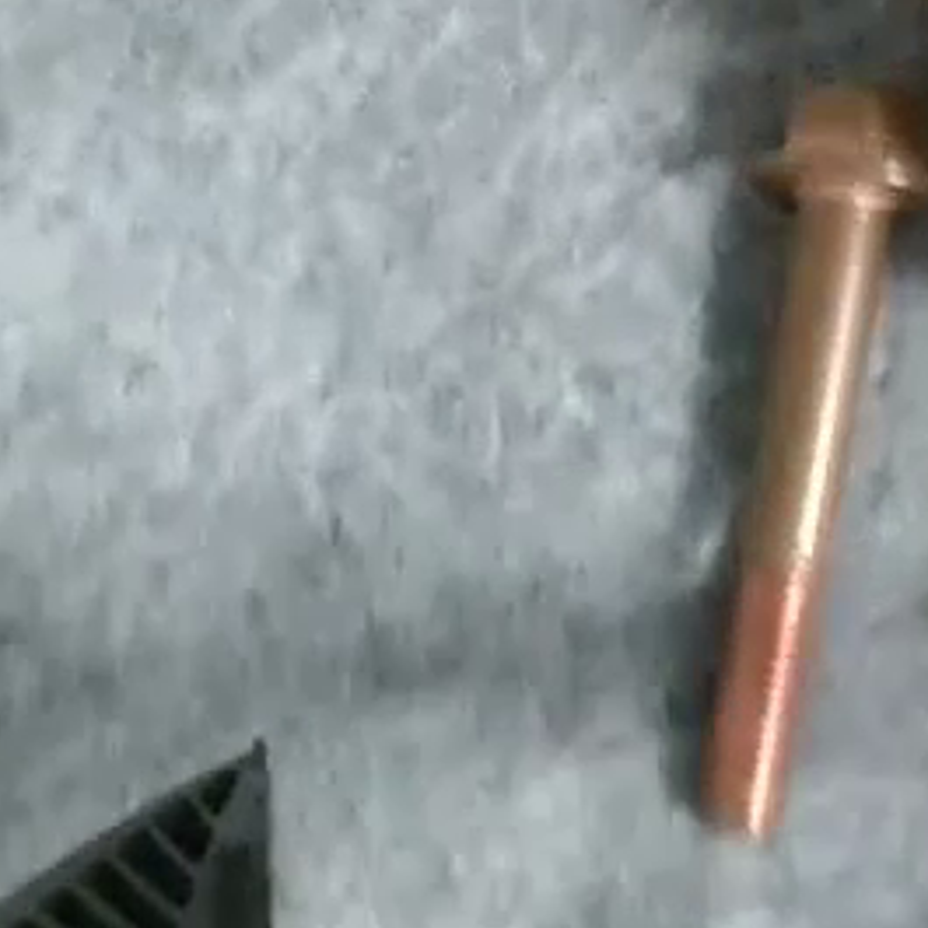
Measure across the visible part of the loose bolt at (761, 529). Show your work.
Real size ≈ 7.3 cm
Opposite edges: (700, 789), (867, 87)
Size in pixels = √((867 − 700)² + (789 − 87)²) = 722 px
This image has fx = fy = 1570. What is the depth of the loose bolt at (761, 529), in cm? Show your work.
Distance from the camera = focal length × real size / size in pixels = 1570 × 7.3 / 722 = 15.9 cm
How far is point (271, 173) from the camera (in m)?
0.17
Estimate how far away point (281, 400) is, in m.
0.17
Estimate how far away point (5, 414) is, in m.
0.18
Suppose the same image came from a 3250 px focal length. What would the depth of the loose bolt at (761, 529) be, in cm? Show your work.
Distance from the camera = focal length × real size / size in pixels = 3250 × 7.3 / 722 = 32.9 cm
